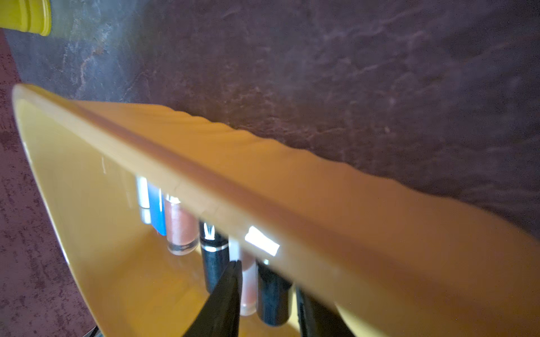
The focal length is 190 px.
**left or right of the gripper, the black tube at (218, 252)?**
Left.

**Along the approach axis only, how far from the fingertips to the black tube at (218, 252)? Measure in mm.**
About 11 millimeters.

